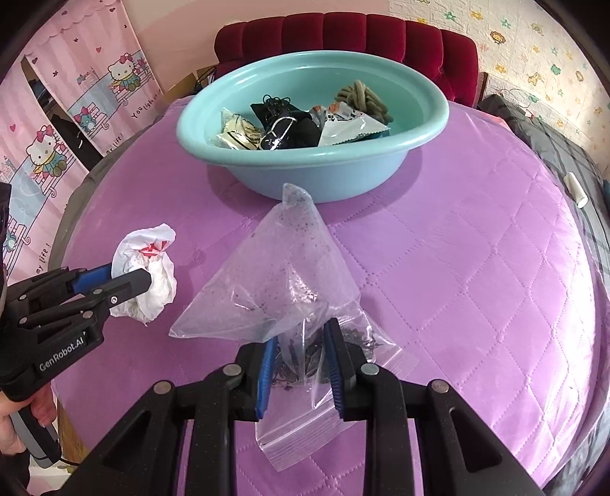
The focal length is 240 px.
How far from the camera would you say the point at (153, 221) is? Answer in a sentence. Answer: The range from the camera to the point at (153, 221) is 248 millimeters.
Which one is farther, camera-wise: the point at (403, 304) or the point at (351, 326)? Answer in a sentence. Answer: Checking the point at (403, 304) against the point at (351, 326), the farther from the camera turns out to be the point at (403, 304).
Work out how far the point at (175, 231) is from the camera's viewpoint. Answer in a sentence. Answer: Seen from the camera, the point at (175, 231) lies at a depth of 237 millimeters.
Which is nearer to the camera, would you say: the point at (216, 210) or the point at (178, 312)? Answer in a sentence. Answer: The nearer to the camera, of the point at (216, 210) and the point at (178, 312), is the point at (178, 312).
